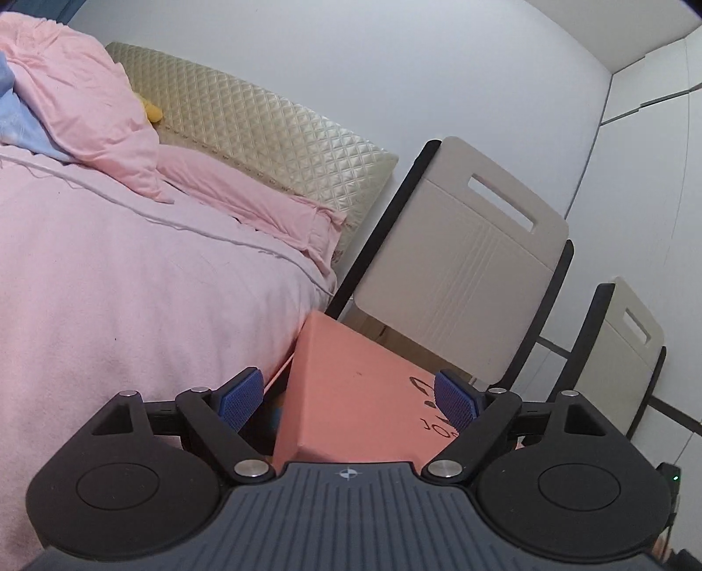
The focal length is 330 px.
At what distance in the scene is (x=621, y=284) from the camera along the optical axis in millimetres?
496

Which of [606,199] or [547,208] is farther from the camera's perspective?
[606,199]

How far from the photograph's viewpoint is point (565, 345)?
3.179 ft

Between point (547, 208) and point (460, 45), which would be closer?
point (547, 208)

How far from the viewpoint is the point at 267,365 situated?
0.247 m

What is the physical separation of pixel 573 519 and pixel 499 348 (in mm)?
501

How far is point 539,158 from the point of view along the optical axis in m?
1.268

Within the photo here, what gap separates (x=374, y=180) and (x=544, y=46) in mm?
1396

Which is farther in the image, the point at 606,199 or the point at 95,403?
the point at 606,199

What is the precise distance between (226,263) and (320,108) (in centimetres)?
117.8

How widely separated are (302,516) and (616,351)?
71.8 centimetres

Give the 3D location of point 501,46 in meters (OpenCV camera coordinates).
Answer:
(0.798, -1.289, 1.197)

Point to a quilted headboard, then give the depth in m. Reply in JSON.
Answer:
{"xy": [263, 132], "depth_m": 1.121}

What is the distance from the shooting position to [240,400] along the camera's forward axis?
0.114 meters

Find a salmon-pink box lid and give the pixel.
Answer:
[351, 395]

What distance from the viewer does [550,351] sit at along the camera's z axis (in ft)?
3.405

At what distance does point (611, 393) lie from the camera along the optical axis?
0.500m

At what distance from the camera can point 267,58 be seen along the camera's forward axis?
1.160m

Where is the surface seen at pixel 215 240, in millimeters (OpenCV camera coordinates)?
(-159, -67, 369)
